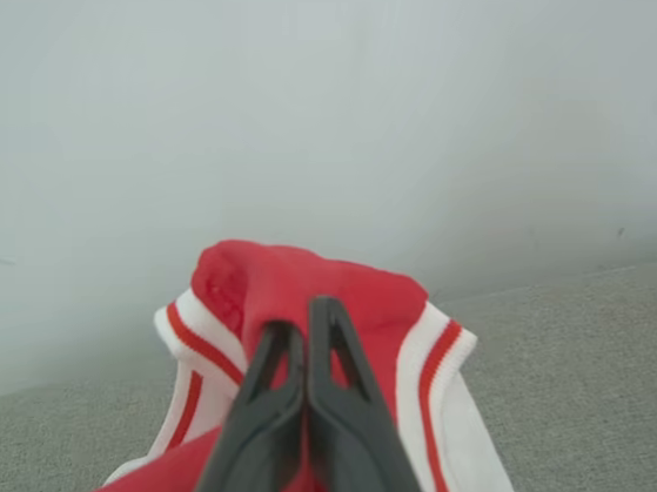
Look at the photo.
How far apart are the spot at (65,416) and the spot at (605,445) in real space, point to point in cm? Just the number. 31.7
How far from the spot at (615,121) is the spot at (9,297) in cm? Just the number. 47.2
Work out how far the spot at (65,416) is from the camera's viewpoint. Measure in cm. Just the number. 35.9
I'm trying to tell which is farther from the camera, the spot at (605,445) or the spot at (162,250). spot at (162,250)
